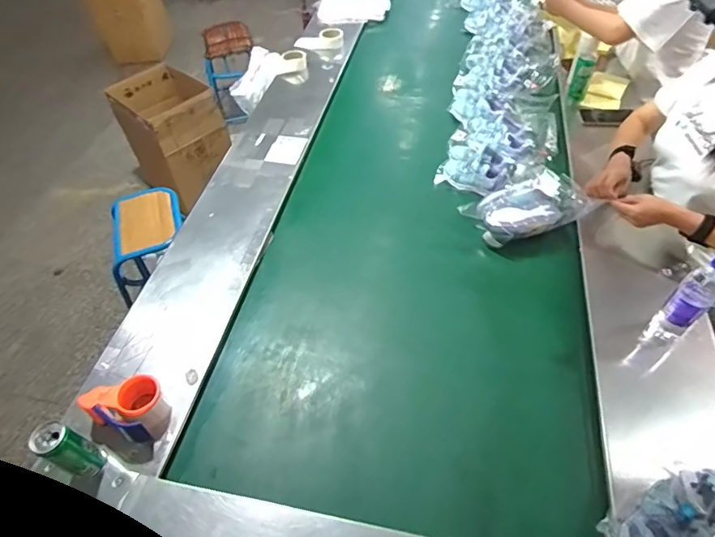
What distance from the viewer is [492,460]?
0.89 meters

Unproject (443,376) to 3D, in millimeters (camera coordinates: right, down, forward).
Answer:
(185, 232, 999)

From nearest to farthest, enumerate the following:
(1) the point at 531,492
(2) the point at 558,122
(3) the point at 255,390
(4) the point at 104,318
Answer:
1. (1) the point at 531,492
2. (3) the point at 255,390
3. (2) the point at 558,122
4. (4) the point at 104,318

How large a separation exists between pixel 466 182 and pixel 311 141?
1.712 feet

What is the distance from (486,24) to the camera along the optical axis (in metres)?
1.89

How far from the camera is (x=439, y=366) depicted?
3.328ft

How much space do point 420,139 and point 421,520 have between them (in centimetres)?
110.9

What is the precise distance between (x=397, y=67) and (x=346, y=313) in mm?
1175

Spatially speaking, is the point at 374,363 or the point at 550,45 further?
the point at 550,45

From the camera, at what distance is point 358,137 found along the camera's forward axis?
4.992 feet

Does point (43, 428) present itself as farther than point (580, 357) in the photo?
No

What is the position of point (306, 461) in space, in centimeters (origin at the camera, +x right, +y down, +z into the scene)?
(-9.9, 36.9, 89.5)

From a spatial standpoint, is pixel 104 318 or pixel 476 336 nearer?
pixel 476 336

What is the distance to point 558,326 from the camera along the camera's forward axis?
3.431 ft

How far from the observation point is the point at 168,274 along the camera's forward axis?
1151 mm

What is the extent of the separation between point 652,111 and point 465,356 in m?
0.83

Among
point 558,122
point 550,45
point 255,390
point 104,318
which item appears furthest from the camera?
point 104,318

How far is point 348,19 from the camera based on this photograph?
6.904ft

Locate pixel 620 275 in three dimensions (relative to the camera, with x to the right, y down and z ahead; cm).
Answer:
(64.9, 1.7, 115.1)

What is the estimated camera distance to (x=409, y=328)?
1.07 m

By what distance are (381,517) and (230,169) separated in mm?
1053

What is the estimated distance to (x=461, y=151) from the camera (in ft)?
4.54

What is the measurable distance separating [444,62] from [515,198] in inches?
35.55
